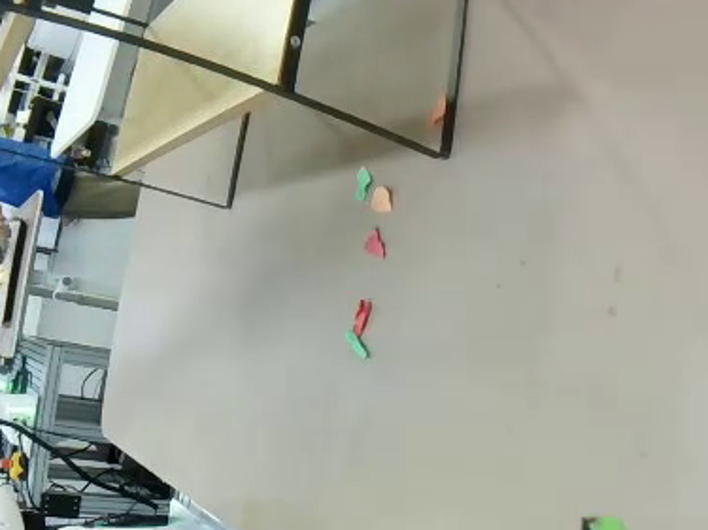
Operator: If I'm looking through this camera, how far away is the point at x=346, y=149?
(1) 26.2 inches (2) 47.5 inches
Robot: 1
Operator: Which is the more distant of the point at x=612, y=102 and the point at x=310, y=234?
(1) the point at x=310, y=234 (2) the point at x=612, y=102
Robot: 1
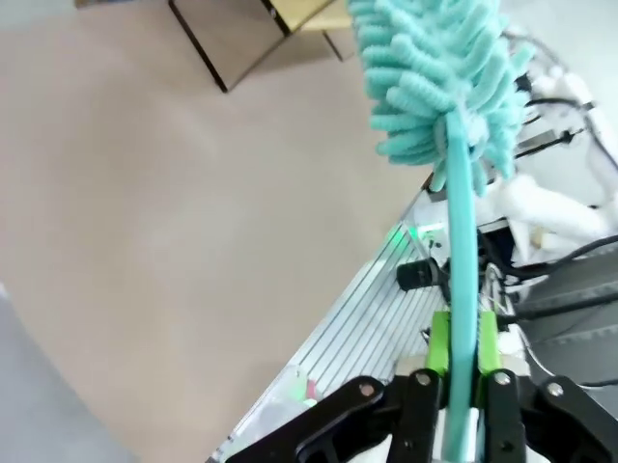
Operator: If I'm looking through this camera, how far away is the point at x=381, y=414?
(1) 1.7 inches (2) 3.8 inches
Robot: 2
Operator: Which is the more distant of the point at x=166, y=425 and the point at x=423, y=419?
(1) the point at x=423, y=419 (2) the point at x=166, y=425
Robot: 2
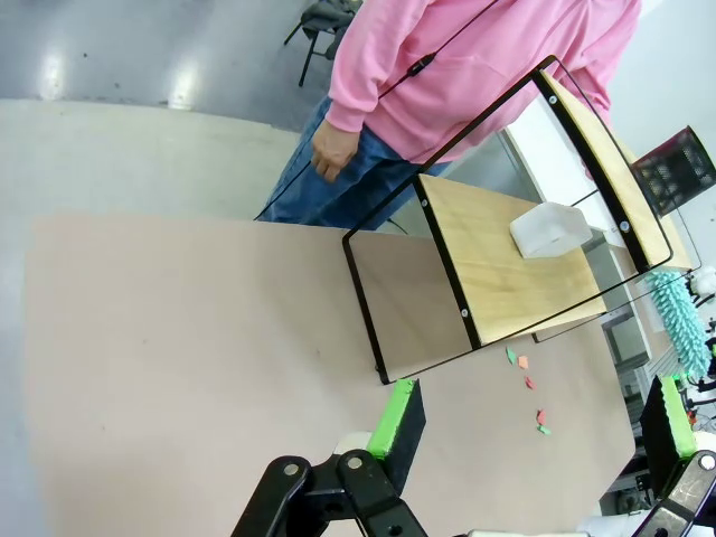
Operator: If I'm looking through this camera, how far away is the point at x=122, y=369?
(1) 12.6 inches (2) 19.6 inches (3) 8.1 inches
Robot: 1
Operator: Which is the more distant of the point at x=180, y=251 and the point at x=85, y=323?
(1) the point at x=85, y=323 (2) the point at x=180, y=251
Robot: 2
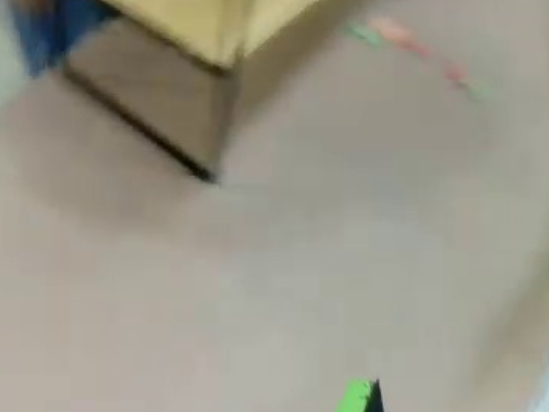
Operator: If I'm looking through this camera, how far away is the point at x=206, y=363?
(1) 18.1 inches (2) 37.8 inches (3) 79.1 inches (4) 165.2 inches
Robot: 1
